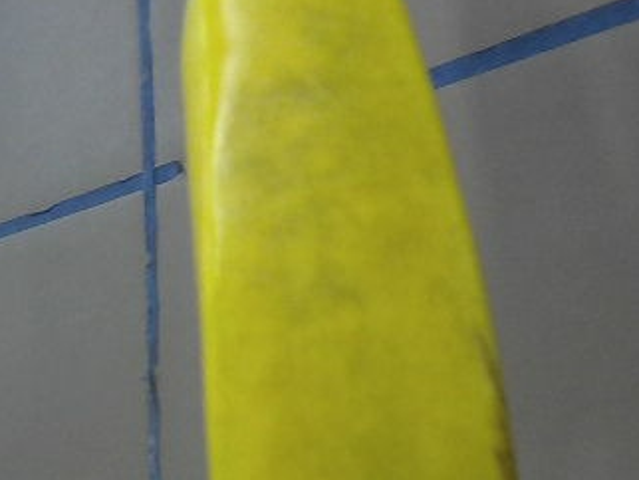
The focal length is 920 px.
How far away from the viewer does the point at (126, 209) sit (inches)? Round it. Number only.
20
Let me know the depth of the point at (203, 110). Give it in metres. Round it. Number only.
0.15
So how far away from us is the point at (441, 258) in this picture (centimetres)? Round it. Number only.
13
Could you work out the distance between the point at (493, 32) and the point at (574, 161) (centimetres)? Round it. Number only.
7
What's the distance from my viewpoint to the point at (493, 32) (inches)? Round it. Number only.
15
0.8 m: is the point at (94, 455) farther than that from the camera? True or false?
False
